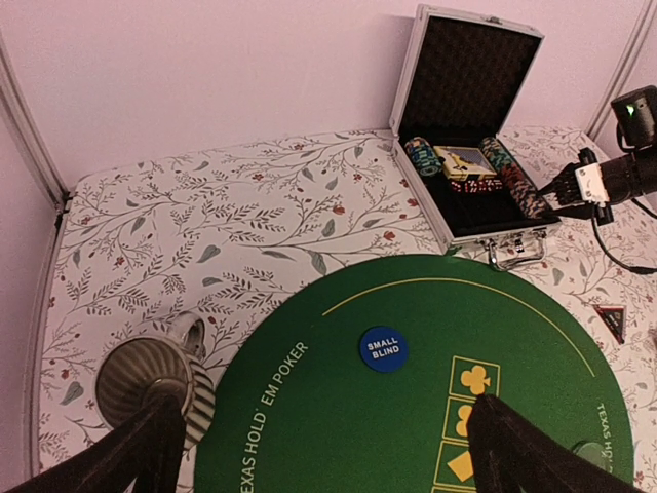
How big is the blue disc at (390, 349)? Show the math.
Actual span ≈ 4.8 cm
Edge pixels: (360, 349), (408, 349)
Apparent span = 408 - 360 = 48 px
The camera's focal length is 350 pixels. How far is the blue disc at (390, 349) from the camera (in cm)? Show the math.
Distance = focal length * actual span / apparent span = 350 * 4.8 / 48 = 35.0 cm
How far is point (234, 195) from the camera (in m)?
0.458
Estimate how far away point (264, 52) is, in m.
0.423
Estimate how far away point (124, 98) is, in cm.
40.5
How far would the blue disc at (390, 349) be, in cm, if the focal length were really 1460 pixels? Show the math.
Distance = focal length * actual span / apparent span = 1460 * 4.8 / 48 = 146.0 cm
